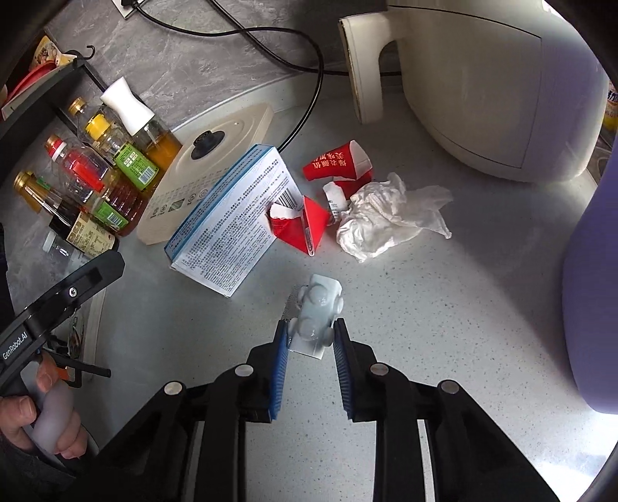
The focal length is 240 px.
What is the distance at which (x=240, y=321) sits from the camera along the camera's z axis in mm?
170

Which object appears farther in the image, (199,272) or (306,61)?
(306,61)

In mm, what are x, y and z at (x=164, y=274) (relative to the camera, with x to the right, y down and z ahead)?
(-160, 10, 228)

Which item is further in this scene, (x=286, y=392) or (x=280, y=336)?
(x=286, y=392)

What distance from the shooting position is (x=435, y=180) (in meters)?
0.166

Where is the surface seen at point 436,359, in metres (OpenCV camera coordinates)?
(0.073, 0.054, 0.115)

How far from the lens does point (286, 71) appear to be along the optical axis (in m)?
0.258

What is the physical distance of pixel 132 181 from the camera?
0.293m

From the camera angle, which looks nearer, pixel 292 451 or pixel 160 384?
pixel 292 451

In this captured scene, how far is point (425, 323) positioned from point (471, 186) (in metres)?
0.119

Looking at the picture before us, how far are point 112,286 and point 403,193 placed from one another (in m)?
0.398

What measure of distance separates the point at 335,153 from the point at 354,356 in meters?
0.147

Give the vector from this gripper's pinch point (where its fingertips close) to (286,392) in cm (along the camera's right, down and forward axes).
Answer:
(-1.6, 4.5, 0.6)

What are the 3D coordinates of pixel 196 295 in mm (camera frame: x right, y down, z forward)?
(-102, 27, 197)

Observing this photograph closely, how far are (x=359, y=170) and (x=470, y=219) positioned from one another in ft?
0.309

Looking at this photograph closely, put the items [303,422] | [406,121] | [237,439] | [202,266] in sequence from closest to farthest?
[237,439] < [303,422] < [202,266] < [406,121]

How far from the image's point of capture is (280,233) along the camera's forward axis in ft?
0.592

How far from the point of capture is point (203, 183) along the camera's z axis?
22.7 centimetres

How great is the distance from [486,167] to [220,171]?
25.0 cm

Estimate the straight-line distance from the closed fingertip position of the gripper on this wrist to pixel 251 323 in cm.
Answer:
5.7

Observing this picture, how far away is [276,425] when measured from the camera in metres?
0.127

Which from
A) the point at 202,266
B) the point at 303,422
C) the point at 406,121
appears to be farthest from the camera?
the point at 406,121

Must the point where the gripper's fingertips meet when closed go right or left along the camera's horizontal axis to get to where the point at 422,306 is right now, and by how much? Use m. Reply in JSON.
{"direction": "right", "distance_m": 0.068}

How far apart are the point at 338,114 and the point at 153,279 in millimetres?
300

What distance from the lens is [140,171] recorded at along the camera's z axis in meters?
0.289

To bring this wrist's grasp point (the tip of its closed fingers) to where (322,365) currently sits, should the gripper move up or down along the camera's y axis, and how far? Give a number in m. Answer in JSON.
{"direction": "down", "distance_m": 0.025}

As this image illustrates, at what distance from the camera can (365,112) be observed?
0.181m
